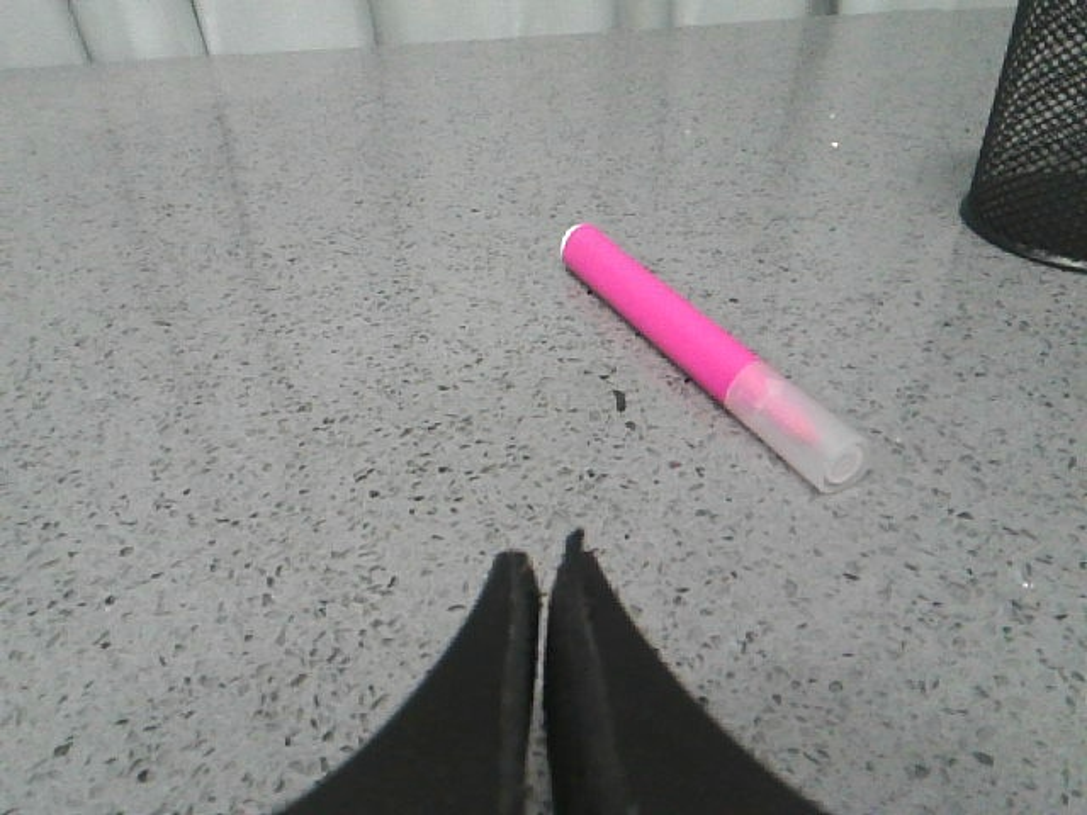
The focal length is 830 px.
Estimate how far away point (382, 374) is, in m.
0.236
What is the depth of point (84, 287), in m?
0.287
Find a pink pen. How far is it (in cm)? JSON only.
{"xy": [805, 433], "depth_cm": 19.4}
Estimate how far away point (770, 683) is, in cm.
15.1
